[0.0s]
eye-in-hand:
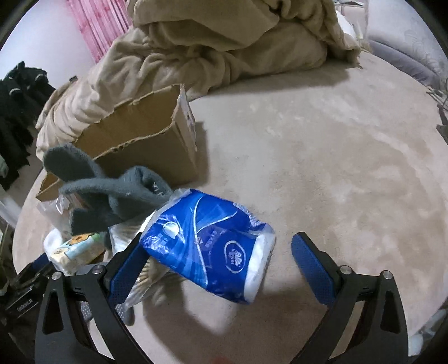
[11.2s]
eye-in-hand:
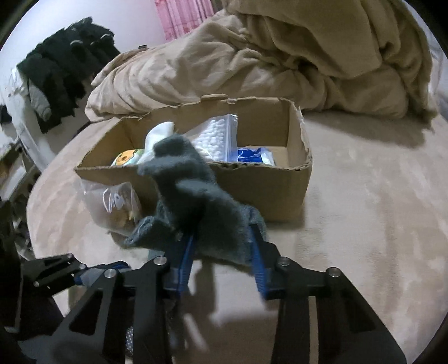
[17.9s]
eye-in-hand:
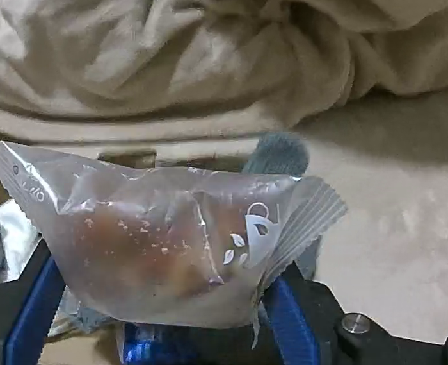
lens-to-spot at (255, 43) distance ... 0.33m.
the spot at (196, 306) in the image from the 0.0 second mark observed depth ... 0.10m.
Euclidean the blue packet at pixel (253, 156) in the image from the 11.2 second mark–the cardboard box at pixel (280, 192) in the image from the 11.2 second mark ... 0.07m.
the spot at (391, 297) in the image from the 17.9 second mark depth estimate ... 0.22m.
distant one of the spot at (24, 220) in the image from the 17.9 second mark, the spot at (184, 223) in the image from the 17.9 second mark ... The spot at (24, 220) in the image from the 17.9 second mark.
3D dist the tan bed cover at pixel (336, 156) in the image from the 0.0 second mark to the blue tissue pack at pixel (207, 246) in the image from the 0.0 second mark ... 0.15m.
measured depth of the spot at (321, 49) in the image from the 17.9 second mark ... 0.33m.
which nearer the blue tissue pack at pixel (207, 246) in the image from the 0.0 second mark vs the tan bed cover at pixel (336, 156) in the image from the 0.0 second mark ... The blue tissue pack.
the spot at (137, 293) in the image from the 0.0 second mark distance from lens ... 0.10m.
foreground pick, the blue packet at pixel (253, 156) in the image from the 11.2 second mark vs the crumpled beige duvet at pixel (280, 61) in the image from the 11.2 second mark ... The blue packet.
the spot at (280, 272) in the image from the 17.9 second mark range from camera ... 0.10m.
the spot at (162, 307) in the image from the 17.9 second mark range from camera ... 0.10m.
